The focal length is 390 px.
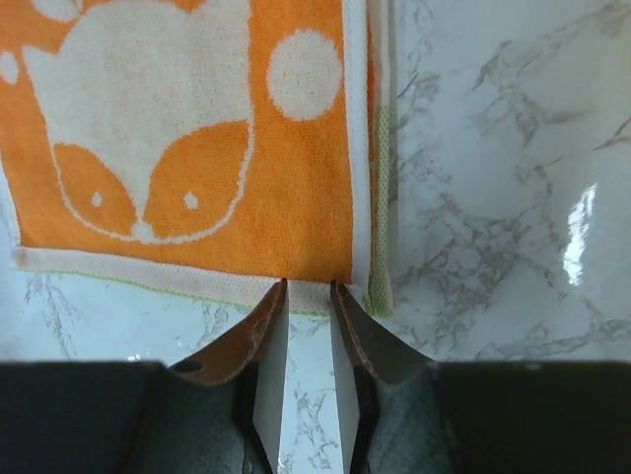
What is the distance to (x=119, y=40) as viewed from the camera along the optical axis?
6.79 inches

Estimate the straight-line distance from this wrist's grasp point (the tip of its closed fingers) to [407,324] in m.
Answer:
0.039

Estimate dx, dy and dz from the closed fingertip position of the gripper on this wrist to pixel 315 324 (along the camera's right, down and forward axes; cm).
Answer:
(0.3, 1.6, 1.7)

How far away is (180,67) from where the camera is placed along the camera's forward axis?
0.160m

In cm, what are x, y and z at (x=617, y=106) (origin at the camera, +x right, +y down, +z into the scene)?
(7.9, -3.4, 10.0)

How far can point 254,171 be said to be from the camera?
15.4 centimetres

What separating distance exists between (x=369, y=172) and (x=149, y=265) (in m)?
0.131

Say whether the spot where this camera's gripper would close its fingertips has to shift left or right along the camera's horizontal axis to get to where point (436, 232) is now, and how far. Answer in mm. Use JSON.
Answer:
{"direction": "right", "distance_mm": 44}

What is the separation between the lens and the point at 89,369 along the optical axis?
34 millimetres

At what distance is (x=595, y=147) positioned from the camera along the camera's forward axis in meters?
0.104

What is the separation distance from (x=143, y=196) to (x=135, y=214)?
0.013 metres

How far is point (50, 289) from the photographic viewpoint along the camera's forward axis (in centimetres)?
27.4

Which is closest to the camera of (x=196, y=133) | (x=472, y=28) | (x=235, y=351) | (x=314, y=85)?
(x=235, y=351)

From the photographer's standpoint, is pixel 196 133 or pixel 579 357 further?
pixel 196 133

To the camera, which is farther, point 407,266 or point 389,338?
point 407,266

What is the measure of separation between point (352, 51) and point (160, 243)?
12.9 cm

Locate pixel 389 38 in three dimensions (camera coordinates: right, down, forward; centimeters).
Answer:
(2.4, -6.4, 12.2)

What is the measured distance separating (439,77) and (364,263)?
66 millimetres

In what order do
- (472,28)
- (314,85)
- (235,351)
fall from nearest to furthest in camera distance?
(235,351) < (472,28) < (314,85)

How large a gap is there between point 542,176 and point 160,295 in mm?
190

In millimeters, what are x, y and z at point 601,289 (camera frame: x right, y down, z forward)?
(84, 15, 112)

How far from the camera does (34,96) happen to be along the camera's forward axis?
212mm

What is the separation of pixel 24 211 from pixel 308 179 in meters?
0.206

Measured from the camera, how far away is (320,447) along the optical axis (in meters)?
0.183

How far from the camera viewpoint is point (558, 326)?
12.0 cm

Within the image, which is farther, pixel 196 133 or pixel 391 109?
pixel 196 133

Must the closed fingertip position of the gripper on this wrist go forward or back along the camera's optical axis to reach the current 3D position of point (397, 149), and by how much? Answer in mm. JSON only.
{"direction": "back", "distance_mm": 19}
